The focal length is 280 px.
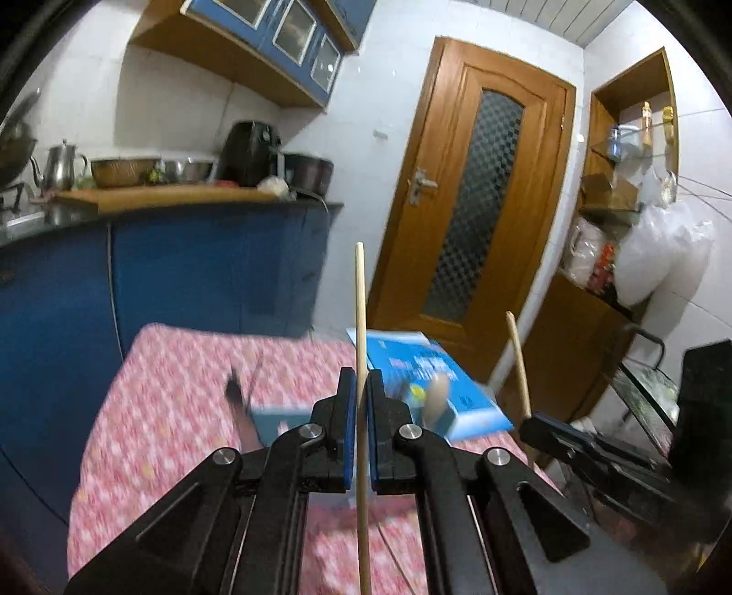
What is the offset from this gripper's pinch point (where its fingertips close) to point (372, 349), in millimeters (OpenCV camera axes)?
(13, 46, 381)

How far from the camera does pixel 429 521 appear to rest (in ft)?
0.16

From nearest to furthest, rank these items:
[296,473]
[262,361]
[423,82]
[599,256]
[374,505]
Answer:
1. [296,473]
2. [374,505]
3. [262,361]
4. [599,256]
5. [423,82]

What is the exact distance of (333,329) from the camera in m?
1.72

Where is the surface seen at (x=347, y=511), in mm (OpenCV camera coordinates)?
(-14, 166, 182)

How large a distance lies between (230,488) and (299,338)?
5.054 ft

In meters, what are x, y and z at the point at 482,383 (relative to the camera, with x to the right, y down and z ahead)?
(0.731, 0.482, 1.597)

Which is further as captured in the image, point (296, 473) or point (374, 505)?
point (374, 505)

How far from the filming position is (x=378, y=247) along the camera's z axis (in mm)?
1507

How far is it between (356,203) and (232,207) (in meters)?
0.90

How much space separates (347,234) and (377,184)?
1.045 feet

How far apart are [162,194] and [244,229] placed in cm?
34.5

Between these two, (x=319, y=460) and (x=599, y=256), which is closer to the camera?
(x=319, y=460)

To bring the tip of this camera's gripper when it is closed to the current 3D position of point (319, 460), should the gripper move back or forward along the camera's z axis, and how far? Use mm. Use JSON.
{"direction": "back", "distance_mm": 60}

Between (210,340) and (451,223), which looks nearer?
(210,340)

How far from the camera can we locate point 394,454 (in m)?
0.07

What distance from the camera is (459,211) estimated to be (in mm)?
1289

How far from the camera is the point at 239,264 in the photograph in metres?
0.78

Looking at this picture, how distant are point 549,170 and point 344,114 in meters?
1.16

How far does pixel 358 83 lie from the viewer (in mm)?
1210

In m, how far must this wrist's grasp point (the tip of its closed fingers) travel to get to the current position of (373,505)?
0.14

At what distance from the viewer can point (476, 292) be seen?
1.42 m

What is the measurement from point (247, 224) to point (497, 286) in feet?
4.07

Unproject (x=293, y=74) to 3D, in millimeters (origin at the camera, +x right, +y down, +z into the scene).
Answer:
(-303, -974, 860)

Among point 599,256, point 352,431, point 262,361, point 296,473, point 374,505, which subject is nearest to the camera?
point 296,473

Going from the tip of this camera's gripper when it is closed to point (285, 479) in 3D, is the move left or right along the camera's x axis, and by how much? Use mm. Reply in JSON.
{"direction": "left", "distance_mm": 19}

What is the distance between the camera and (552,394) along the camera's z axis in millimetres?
1002
